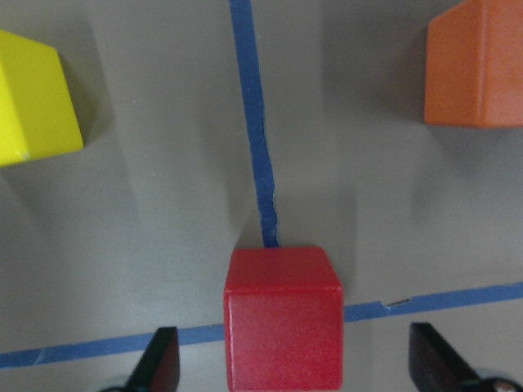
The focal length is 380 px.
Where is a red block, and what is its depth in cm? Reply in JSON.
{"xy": [283, 291], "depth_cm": 15.7}
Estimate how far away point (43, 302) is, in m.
0.207
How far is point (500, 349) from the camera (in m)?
0.214
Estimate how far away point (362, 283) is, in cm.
20.6
